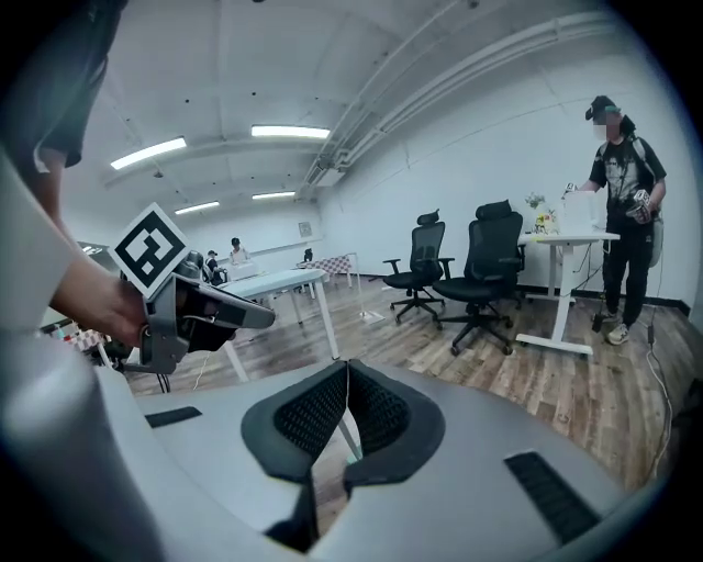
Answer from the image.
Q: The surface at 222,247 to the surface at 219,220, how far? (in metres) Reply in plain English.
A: Close to 0.91 meters.
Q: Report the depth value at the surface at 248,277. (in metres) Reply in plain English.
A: The depth is 2.52 meters.
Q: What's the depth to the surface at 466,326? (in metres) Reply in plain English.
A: Maybe 1.10 meters.
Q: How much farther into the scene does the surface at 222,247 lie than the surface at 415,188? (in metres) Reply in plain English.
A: Roughly 2.00 meters.
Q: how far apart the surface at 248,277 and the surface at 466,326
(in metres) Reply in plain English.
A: ~2.96 meters
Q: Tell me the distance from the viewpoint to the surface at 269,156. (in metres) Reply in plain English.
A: 3.13 meters.
